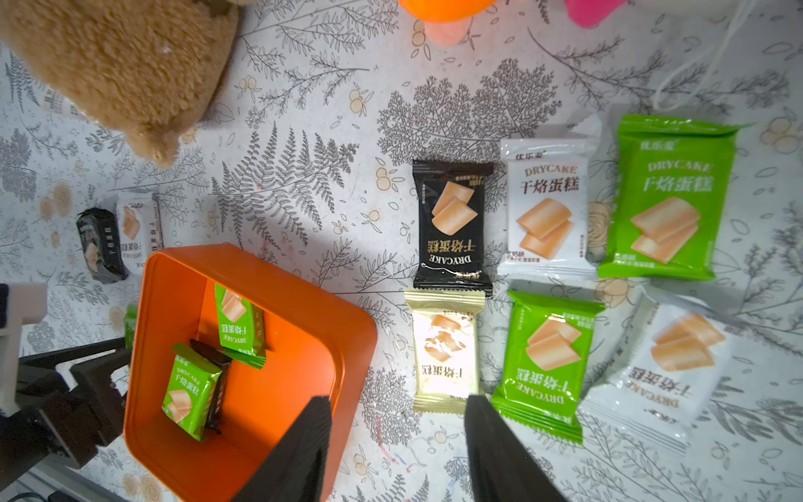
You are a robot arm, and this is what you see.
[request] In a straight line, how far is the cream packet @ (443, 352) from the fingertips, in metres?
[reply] Around 0.102 m.
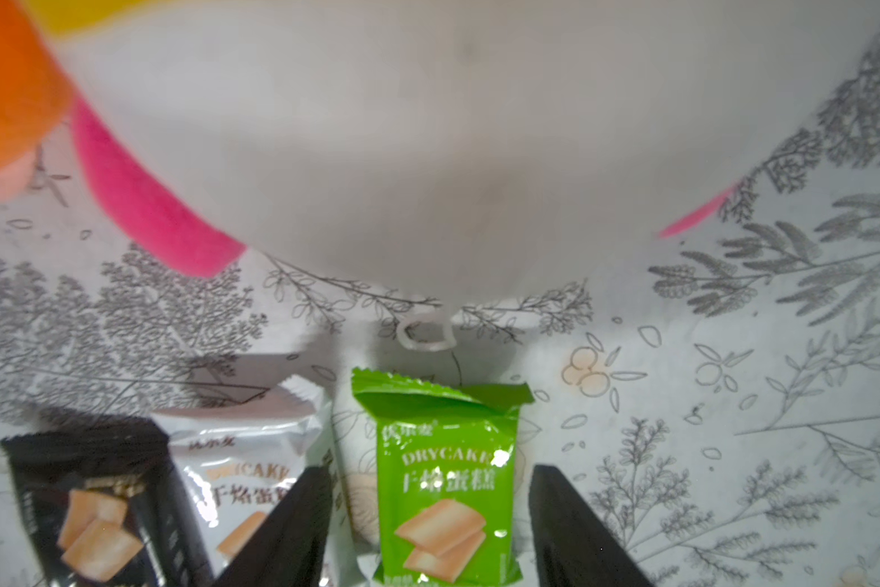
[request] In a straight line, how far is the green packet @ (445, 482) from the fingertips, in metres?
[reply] Around 0.023 m.
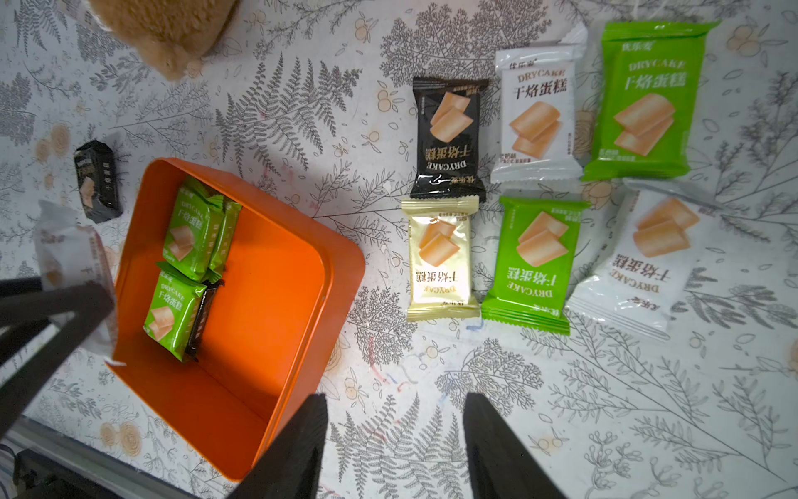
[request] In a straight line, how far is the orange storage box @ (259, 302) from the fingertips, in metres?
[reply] Around 0.214 m.
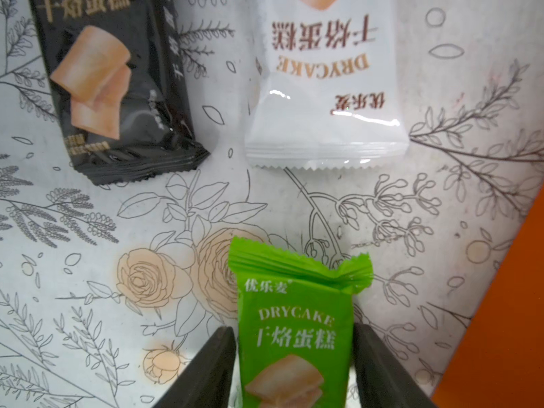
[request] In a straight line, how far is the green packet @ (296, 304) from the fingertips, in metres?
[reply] Around 0.022 m.
